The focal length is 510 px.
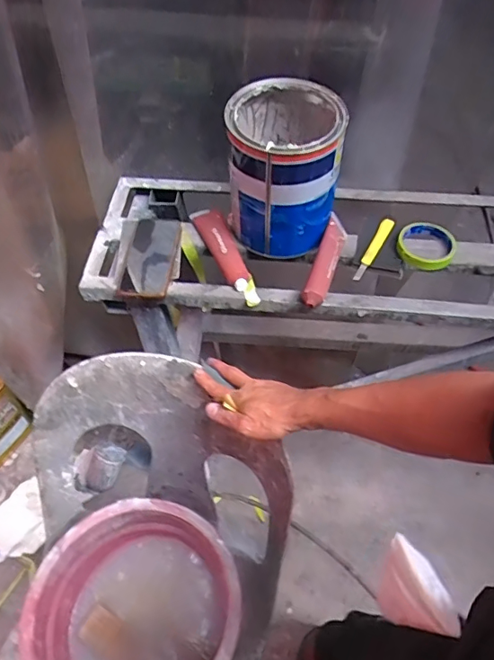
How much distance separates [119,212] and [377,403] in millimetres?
580

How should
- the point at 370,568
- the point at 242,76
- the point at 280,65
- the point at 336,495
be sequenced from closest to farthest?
the point at 280,65
the point at 242,76
the point at 370,568
the point at 336,495

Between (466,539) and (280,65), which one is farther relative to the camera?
(466,539)

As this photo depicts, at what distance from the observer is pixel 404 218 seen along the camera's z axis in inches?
36.83

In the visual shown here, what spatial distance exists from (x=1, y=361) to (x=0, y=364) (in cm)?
1.5

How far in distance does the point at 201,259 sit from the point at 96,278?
0.175 meters

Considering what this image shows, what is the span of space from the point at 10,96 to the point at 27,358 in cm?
65.4

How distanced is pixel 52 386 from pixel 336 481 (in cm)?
94.1

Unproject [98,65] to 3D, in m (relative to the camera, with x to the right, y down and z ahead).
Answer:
(-0.424, -0.755, 1.450)

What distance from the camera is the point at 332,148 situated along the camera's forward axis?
2.204 feet

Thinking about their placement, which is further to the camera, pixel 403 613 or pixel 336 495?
pixel 336 495

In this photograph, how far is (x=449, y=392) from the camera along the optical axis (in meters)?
0.464

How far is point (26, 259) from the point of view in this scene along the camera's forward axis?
1.000m

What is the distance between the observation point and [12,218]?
95.4cm

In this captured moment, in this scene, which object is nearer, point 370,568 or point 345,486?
point 370,568

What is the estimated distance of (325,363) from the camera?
1.373 m

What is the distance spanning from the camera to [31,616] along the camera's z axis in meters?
0.652

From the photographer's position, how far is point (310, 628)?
3.861ft

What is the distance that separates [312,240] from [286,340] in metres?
0.482

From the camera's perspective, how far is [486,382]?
1.460 feet

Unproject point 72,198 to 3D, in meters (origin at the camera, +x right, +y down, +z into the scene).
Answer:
(-0.461, -0.347, 1.341)

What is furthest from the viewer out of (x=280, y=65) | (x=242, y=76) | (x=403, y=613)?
(x=242, y=76)

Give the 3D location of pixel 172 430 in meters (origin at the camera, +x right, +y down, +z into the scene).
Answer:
(-0.112, 0.149, 0.756)
